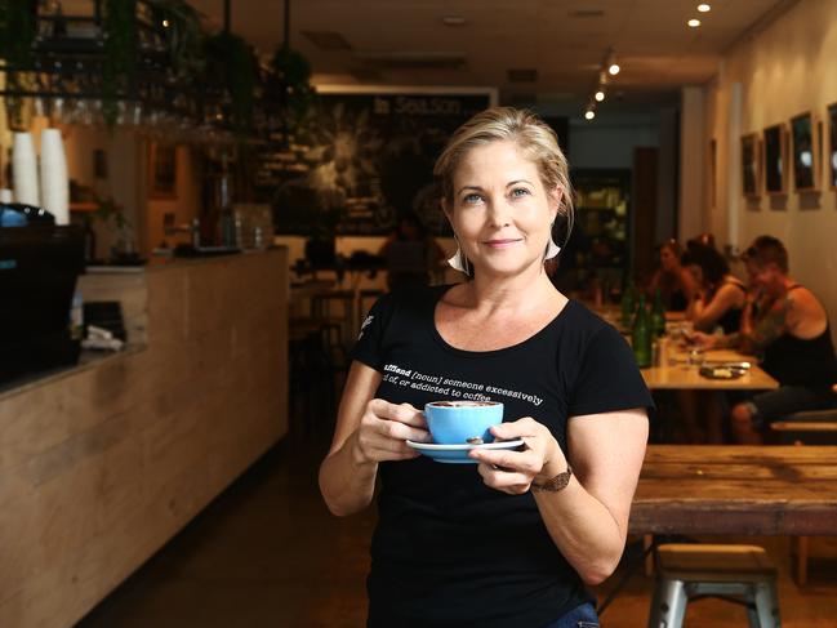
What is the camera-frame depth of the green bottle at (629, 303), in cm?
768.8
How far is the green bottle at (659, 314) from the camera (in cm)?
714.8
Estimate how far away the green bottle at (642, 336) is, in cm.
594.1
